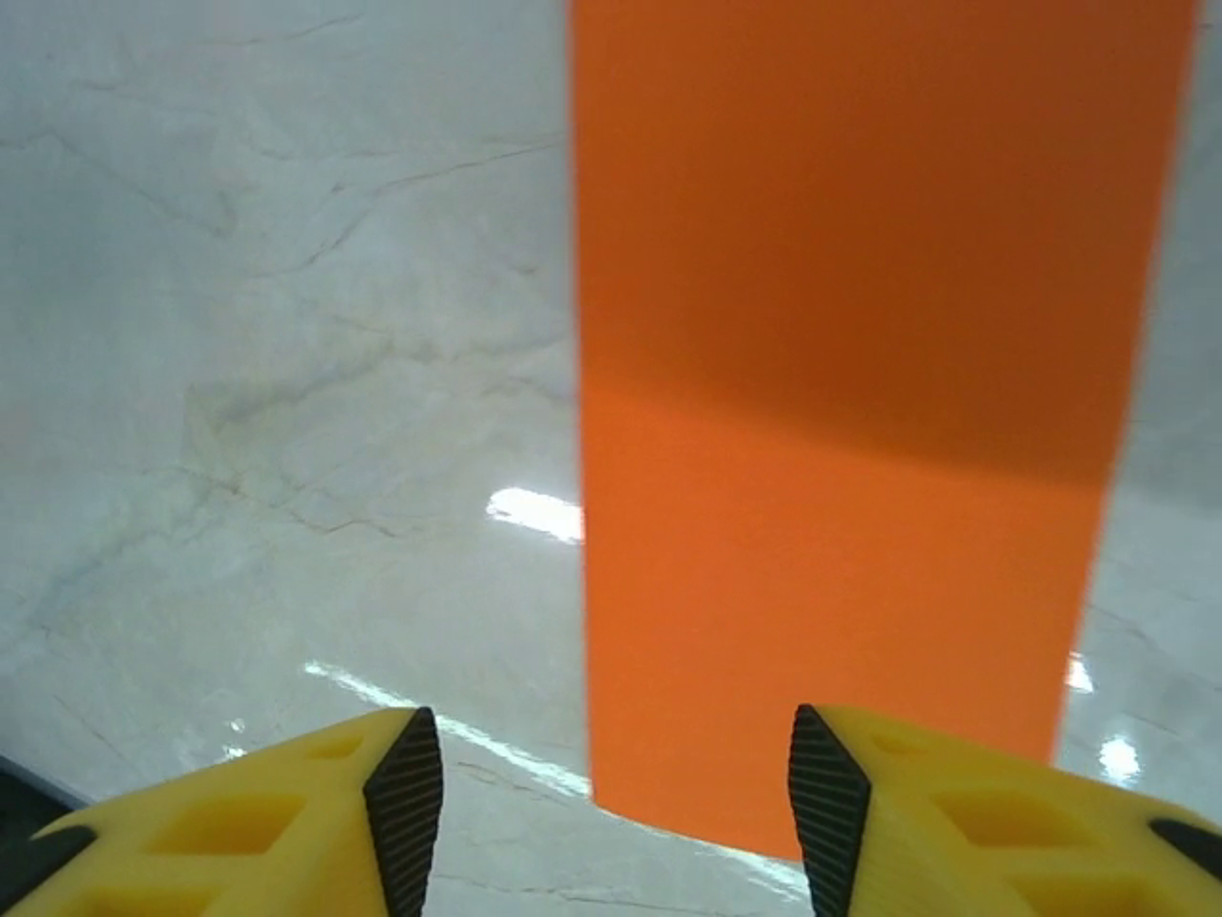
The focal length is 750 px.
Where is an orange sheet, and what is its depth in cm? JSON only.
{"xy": [867, 220], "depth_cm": 12.8}
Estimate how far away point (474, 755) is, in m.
0.199
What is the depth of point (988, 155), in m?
0.118
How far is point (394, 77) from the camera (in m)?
0.153
